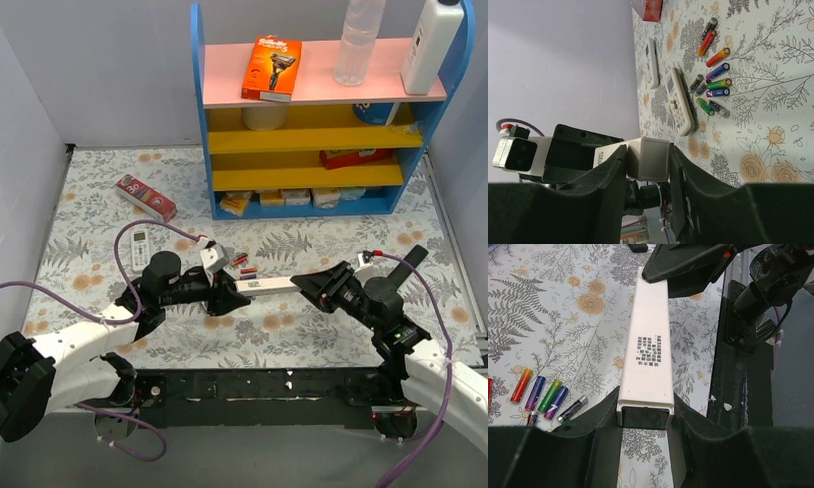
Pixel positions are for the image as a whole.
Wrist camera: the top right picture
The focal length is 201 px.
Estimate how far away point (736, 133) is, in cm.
25.2
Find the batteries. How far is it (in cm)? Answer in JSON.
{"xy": [716, 76], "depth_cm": 27.6}
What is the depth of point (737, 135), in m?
0.25
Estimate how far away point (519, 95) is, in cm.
72.9
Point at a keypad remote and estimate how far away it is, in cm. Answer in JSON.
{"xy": [682, 101], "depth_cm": 35.2}
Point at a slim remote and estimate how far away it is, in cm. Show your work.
Location: (652, 61)
Endpoints: (651, 38), (653, 88)
Span in pixels = √((653 − 651)² + (88 − 38)²) = 50 px
True span ≈ 13.4 cm
Distance = focal length × true span ÷ span in pixels = 201 × 13.4 ÷ 50 = 53.9 cm
